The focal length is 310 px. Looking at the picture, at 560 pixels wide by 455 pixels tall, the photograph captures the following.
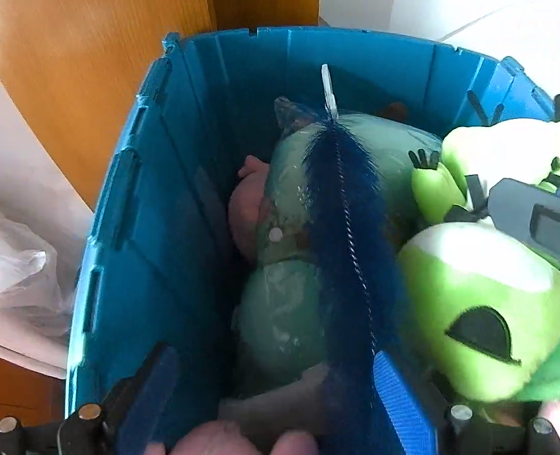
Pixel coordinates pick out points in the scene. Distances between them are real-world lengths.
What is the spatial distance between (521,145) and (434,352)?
0.147 m

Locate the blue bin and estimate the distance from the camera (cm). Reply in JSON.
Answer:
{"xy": [151, 207], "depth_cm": 17.5}

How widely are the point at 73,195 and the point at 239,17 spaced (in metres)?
0.675

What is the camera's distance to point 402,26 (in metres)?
0.401

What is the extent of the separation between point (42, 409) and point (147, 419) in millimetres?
1447

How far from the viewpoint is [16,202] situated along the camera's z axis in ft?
2.255

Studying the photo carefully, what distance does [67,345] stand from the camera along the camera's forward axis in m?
0.907

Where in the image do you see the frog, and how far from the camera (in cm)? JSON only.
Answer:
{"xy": [487, 314], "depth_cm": 12.9}

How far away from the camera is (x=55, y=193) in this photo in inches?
27.49

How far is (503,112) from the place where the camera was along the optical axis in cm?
29.5

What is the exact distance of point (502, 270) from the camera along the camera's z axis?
5.17 inches

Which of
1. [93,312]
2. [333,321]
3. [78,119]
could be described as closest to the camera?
[93,312]

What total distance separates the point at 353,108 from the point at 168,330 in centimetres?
31.2

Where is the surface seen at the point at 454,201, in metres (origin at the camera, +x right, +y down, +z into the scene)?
(0.121, -0.021, 0.192)

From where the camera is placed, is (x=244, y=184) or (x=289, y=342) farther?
(x=244, y=184)

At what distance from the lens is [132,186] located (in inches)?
6.24

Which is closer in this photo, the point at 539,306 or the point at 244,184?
the point at 539,306

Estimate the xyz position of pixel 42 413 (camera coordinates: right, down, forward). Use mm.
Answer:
(-1032, 763, 866)

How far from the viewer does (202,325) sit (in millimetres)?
222
